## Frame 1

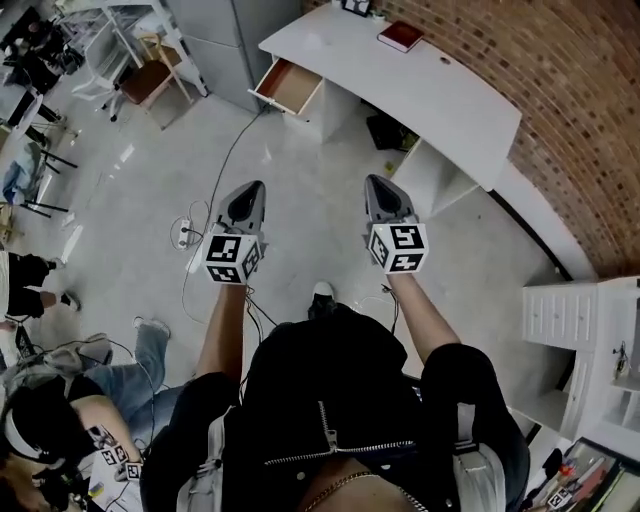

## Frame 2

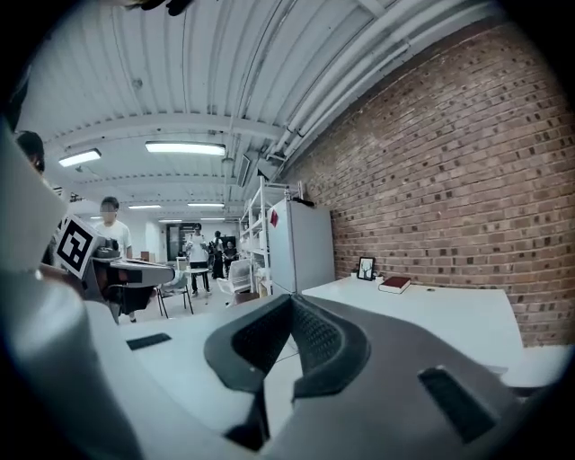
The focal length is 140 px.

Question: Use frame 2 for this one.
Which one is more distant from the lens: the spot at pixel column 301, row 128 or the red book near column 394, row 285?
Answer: the spot at pixel column 301, row 128

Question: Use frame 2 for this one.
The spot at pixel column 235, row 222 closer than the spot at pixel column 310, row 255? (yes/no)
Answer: no

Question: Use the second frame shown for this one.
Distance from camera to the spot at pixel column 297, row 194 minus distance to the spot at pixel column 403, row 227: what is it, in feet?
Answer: about 4.0 feet

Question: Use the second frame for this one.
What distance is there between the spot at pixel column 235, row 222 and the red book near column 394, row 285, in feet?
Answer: about 15.2 feet

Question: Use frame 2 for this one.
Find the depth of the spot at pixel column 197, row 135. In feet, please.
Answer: about 5.7 feet

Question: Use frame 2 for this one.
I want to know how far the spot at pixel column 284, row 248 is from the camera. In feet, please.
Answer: about 4.1 feet

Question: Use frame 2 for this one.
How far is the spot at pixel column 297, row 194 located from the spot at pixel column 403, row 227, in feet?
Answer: about 5.0 feet

